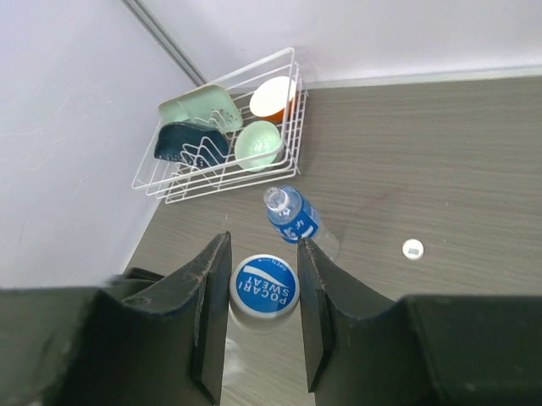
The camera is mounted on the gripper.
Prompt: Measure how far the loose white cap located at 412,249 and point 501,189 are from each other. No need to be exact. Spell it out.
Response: one hundred sixty-two millimetres

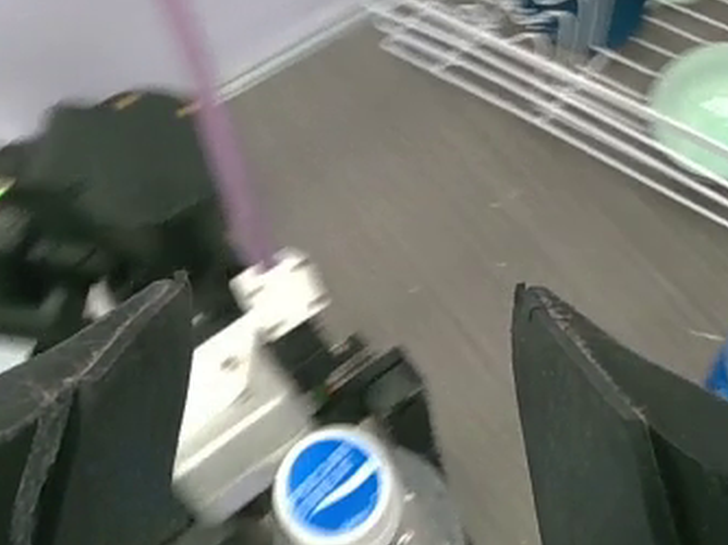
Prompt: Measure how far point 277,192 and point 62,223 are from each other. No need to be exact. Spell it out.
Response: four hundred fifty-seven millimetres

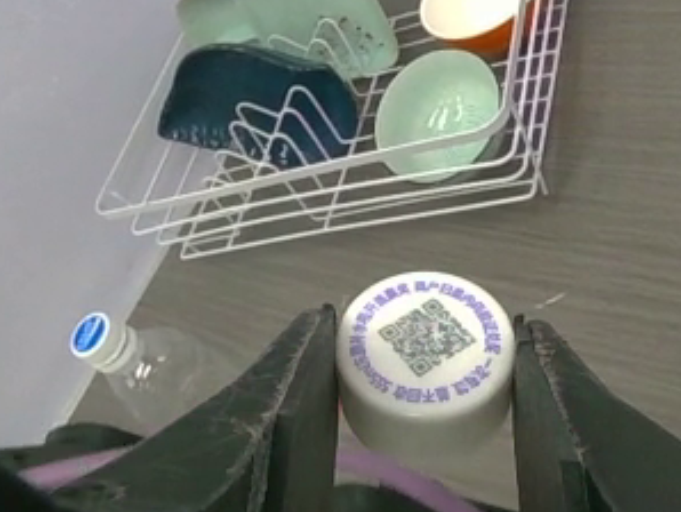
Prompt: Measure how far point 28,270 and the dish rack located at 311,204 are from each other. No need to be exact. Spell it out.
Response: two hundred eighty-five millimetres

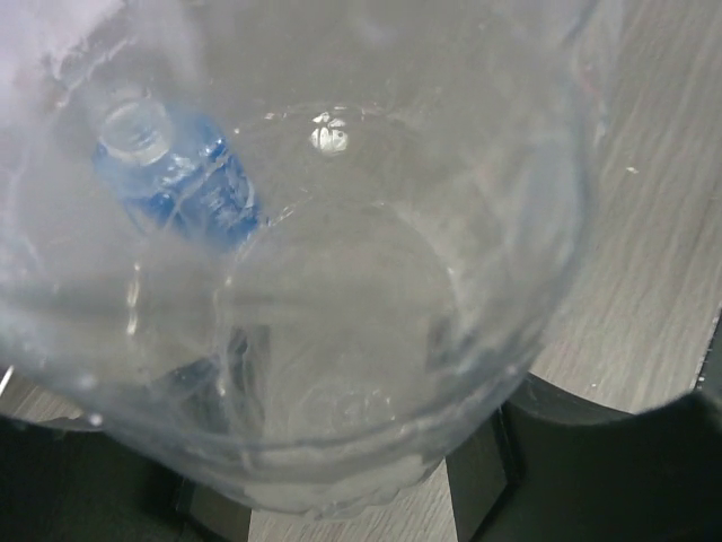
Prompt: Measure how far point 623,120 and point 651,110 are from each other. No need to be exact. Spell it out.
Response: twenty-nine millimetres

